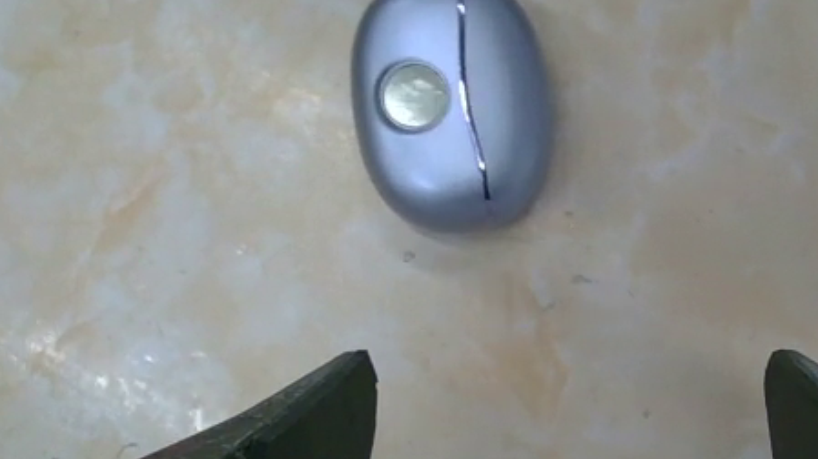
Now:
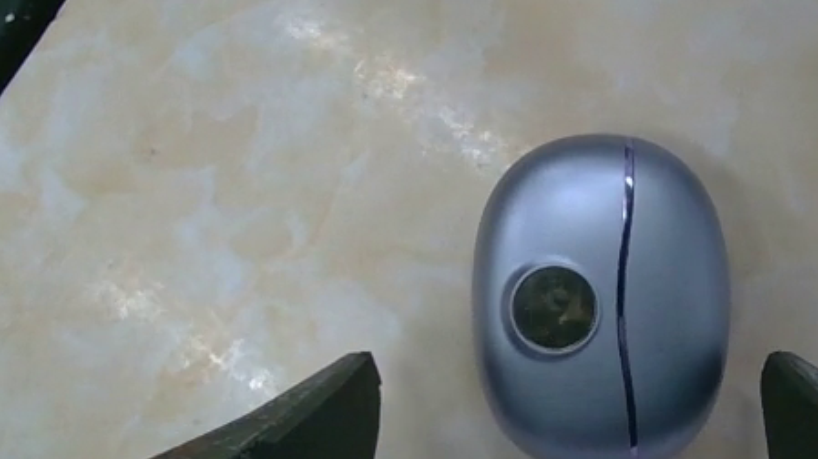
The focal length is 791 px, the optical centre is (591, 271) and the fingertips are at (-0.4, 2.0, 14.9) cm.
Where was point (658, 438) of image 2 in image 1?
[506, 190]
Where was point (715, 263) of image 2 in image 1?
[537, 66]
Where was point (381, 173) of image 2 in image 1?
[271, 33]
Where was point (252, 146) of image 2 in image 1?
[160, 21]
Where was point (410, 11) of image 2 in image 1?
out of view
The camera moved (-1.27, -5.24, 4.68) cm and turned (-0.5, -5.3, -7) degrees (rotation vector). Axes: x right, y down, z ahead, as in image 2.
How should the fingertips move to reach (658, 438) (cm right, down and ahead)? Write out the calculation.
Match in image 1: (506, 190)
Lens distortion: small
With the camera's turn undone = (506, 190) rotated by (0.5, 5.3, 7) degrees = (590, 178)
Disparity in y = 178 - 438 = -260 px
Pixels from centre = 178 - 271 = -93 px
Depth = (focal length * move down - pixels from centre * move ahead) / disparity = (791 * (-5.24) - (-93) * 4.68) / (-260) = (-4144.84 - (-435.24)) / (-260) = -3709.6 / (-260) = 14.3 cm
Right of the camera = (x - centre x) * depth / focal length = (658 - 591) * 14.3 / 791 = 1.2 cm
Down from the camera = (y - centre y) * depth / focal length = (438 - 271) * 14.3 / 791 = 3.0 cm
From the fingertips = (right, down, depth) - fingertips = (1.2, 3.0, 14.3) - (-0.4, 2.0, 14.9) = (1.6, 1.0, -0.6) cm
Would closing now pinch that exact spot? yes
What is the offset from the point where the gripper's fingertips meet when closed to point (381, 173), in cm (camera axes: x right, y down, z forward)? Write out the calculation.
Match in image 1: (271, 33)
Lens distortion: small
With the camera's turn undone = (271, 33) rotated by (0.5, 5.3, 7) degrees = (383, 1)
Disparity in y = 1 - 173 = -172 px
Pixels from centre = 1 - 271 = -270 px
Depth = (focal length * move down - pixels from centre * move ahead) / disparity = (791 * (-5.24) - (-270) * 4.68) / (-172) = (-4144.84 - (-1263.6)) / (-172) = -2881.24 / (-172) = 16.8 cm
Right of the camera = (x - centre x) * depth / focal length = (381 - 591) * 16.8 / 791 = -4.5 cm
Down from the camera = (y - centre y) * depth / focal length = (173 - 271) * 16.8 / 791 = -2.1 cm
From the fingertips = (right, down, depth) - fingertips = (-4.5, -2.1, 16.8) - (-0.4, 2.0, 14.9) = (-4.1, -4.1, 1.9) cm
Would closing now pinch that exact spot? no
